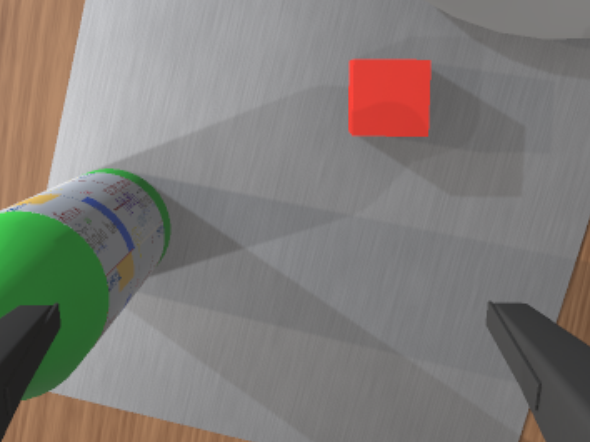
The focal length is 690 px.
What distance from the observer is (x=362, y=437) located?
0.358 metres

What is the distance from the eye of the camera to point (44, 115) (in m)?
0.328

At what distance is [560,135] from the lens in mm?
325

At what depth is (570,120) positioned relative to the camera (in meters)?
0.323

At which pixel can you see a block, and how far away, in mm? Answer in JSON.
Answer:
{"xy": [389, 97], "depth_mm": 291}

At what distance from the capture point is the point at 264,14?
316 mm

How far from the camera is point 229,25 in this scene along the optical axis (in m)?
0.317

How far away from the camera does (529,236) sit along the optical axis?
0.335 m

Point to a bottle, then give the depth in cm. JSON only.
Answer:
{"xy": [15, 264], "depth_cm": 19.9}
